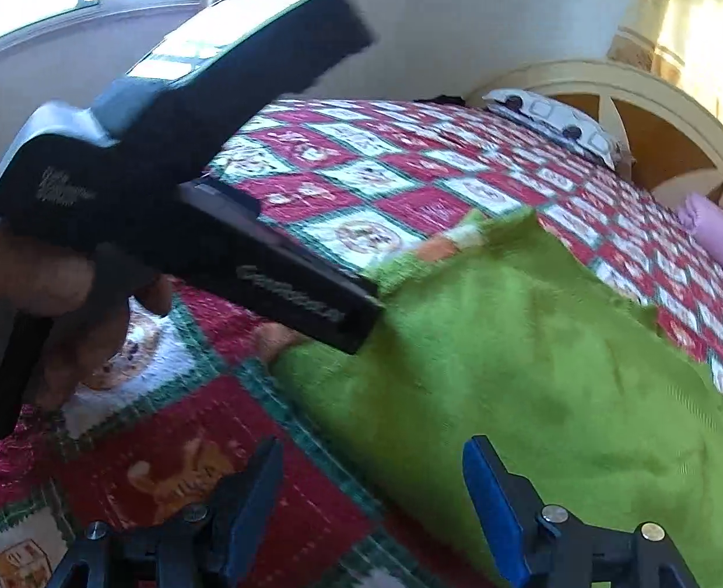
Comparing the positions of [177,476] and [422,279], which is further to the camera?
[422,279]

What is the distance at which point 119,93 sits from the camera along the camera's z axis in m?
0.063

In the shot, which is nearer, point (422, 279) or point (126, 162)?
point (126, 162)

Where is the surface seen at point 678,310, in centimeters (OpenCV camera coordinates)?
(38.4, 0.2, 31.1)

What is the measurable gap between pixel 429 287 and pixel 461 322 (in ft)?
0.089

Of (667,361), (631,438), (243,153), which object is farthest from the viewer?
(243,153)

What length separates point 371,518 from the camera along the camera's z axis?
0.358 ft

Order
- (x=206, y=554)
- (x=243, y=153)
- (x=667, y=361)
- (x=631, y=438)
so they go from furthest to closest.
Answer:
(x=243, y=153)
(x=667, y=361)
(x=631, y=438)
(x=206, y=554)

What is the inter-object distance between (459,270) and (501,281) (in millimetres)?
30

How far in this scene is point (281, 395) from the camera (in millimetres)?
145

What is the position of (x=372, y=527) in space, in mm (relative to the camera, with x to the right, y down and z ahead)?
(4, 81, 106)

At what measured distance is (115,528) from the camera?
8.4 cm

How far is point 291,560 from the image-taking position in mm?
92

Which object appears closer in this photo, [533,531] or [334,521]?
[533,531]

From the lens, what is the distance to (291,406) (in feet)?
0.465

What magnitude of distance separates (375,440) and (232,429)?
5.7cm

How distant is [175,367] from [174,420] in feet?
0.091

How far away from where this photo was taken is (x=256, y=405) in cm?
13.9

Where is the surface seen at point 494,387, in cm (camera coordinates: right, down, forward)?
(5.7, 3.9, 14.4)

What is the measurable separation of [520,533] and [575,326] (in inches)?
6.63

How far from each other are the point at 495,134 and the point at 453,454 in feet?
2.909

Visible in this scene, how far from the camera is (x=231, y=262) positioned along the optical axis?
0.296 ft

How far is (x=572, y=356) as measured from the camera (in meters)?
0.171
